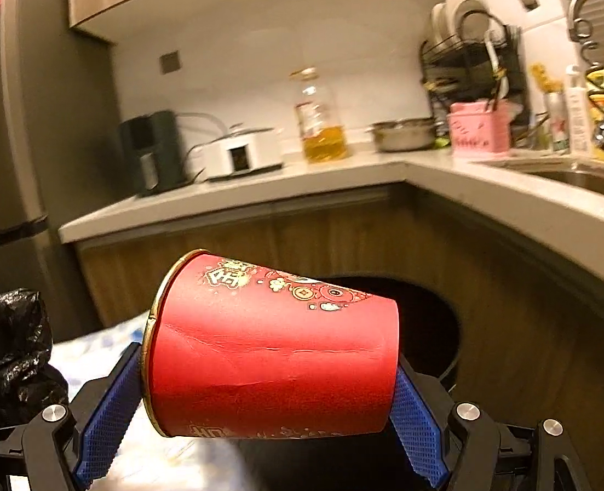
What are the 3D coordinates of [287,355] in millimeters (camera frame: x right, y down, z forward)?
(-4, 33, 97)

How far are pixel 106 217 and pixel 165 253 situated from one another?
0.660ft

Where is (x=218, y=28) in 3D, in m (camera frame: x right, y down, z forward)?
(-0.321, -0.923, 1.159)

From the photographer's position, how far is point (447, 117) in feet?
4.130

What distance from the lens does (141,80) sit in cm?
120.7

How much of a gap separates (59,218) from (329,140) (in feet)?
2.995

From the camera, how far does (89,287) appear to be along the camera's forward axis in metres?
0.890

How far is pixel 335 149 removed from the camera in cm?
110.5

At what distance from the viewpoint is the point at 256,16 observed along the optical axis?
1150 millimetres

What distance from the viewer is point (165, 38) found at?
3.793ft

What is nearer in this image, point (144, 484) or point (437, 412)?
point (437, 412)

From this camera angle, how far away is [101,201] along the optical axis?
1054 mm

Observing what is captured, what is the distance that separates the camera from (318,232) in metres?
0.846

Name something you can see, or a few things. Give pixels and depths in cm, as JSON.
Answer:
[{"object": "black trash bin", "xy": [440, 316], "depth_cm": 30.2}, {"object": "red paper cup", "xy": [273, 354], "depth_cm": 9.7}]

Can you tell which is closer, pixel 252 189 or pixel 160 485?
pixel 160 485

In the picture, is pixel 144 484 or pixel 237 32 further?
pixel 237 32

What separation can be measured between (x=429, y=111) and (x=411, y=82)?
0.143m

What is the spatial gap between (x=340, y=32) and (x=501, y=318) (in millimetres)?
1244
